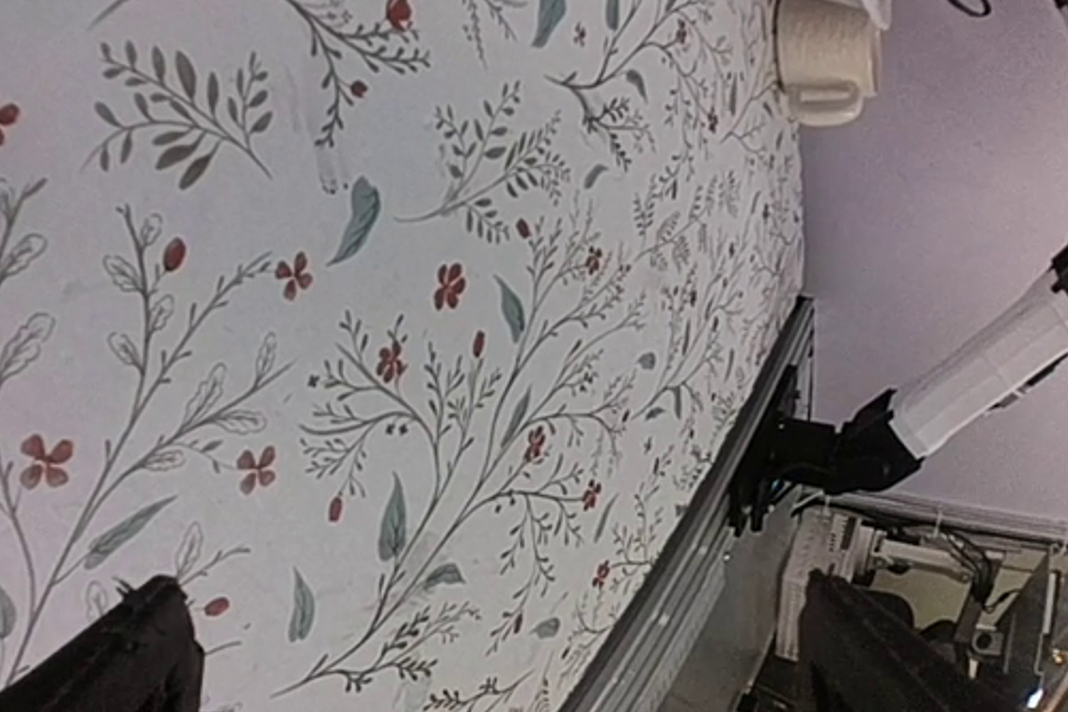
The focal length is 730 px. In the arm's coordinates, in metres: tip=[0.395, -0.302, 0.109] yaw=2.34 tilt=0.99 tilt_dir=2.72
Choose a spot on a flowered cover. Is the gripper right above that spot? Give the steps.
Flowered cover: pixel (310, 184)
Spot straight below the gripper: (130, 443)
Gap right in the image ≈ 0.061 m
Gap up in the image ≈ 0.058 m
Image right, in the arm's axes = (cos(yaw), sin(yaw)) = (cos(2.34), sin(2.34)) = (-0.696, 0.718)
Image up, in the arm's axes = (-sin(yaw), cos(yaw)) = (-0.718, -0.696)
Move = gap right × image right + gap up × image up = 0.061 × (-0.696, 0.718) + 0.058 × (-0.718, -0.696) = (-0.084, 0.003) m
Goal = tip + move = (0.395, -0.302) + (-0.084, 0.003) = (0.311, -0.299) m
Length of the move = √((-0.084)² + 0.003²) = 0.084 m
Lined up (within 0.02 m)? 0.084 ≥ 0.02, so no
